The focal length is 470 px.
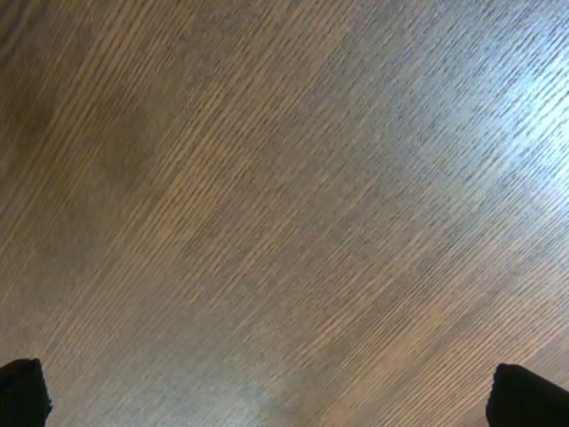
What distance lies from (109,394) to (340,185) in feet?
0.57

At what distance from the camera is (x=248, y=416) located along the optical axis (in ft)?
0.87

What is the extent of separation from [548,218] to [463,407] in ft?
0.40

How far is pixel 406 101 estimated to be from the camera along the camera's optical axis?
198 millimetres

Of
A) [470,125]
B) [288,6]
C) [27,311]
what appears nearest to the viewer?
[288,6]

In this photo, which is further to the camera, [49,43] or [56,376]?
[56,376]

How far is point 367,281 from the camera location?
0.23 meters

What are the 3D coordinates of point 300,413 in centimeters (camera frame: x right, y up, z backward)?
(0.9, -11.5, -26.6)

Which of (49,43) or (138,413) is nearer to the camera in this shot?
(49,43)

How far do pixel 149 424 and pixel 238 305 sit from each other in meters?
0.10

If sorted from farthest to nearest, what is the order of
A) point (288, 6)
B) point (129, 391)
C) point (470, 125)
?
point (129, 391)
point (470, 125)
point (288, 6)

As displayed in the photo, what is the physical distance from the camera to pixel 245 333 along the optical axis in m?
0.24

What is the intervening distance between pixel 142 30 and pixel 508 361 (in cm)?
24.7

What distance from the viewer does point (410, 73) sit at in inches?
7.64

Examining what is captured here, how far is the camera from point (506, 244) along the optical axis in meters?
0.23

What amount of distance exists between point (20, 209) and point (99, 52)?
8.3cm

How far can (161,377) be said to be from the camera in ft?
0.82

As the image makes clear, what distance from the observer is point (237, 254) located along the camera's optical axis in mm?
223

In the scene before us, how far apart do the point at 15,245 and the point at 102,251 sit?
0.136 feet

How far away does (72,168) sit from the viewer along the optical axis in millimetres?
202

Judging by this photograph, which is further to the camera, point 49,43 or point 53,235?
point 53,235

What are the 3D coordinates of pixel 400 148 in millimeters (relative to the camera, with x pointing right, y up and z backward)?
(51, 29, -207)

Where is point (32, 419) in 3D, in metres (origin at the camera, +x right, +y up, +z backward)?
(-0.049, -0.040, -0.088)
